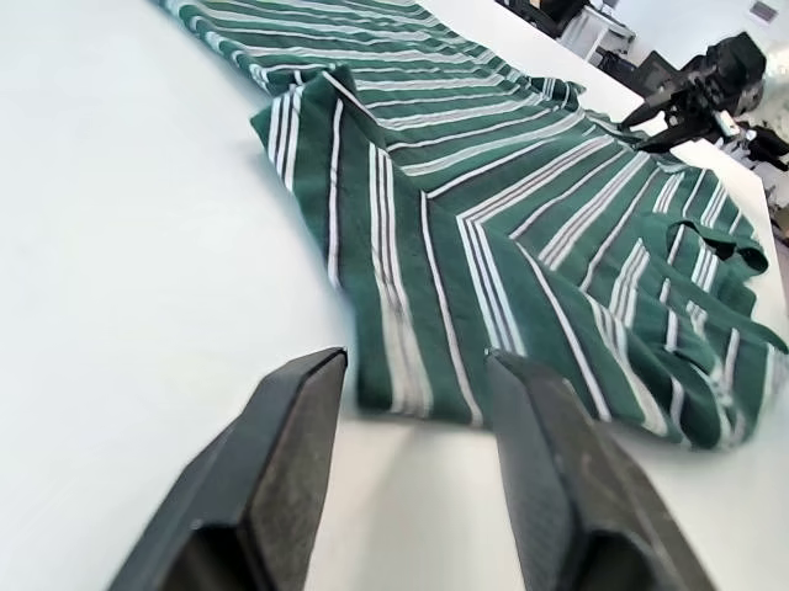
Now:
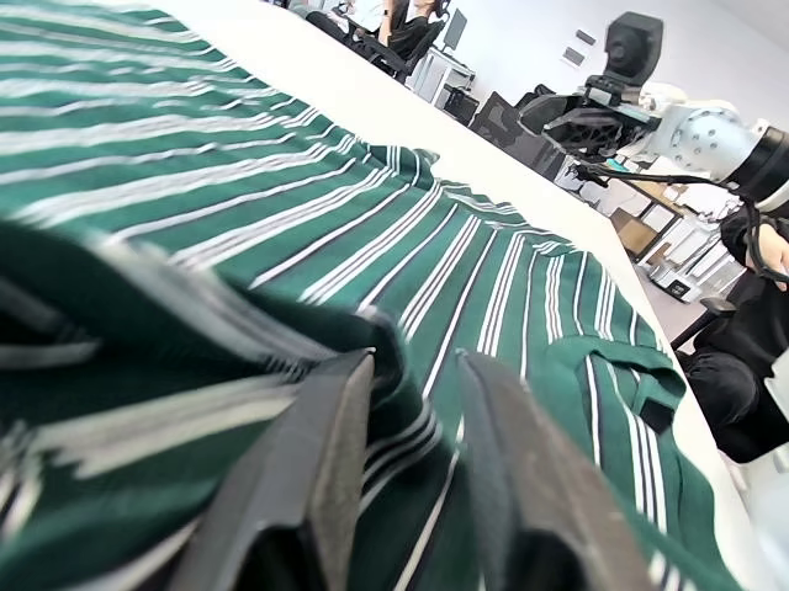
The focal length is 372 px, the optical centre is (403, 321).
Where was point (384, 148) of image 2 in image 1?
[542, 79]
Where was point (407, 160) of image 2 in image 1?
[559, 89]
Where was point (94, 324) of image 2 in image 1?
moved
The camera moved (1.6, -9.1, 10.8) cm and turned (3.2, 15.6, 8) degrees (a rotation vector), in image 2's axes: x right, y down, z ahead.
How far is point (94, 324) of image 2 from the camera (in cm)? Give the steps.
In image 1: it moved, so can't triangulate
Depth ≈ 9.0 cm
